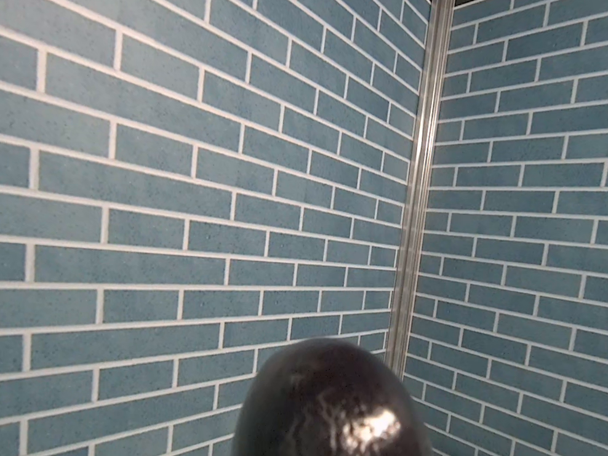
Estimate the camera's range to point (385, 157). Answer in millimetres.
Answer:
796 mm.
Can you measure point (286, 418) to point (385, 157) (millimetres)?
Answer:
Roughly 759 mm.
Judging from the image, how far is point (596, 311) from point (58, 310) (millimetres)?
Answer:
Somewhere around 733 mm.
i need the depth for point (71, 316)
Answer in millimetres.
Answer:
It's 431 mm away.
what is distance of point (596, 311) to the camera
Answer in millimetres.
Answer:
Close to 610 mm.
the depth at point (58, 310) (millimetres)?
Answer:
It's about 423 mm away.
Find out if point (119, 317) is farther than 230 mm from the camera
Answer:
Yep
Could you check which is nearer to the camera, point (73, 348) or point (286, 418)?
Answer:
Point (286, 418), it seems.
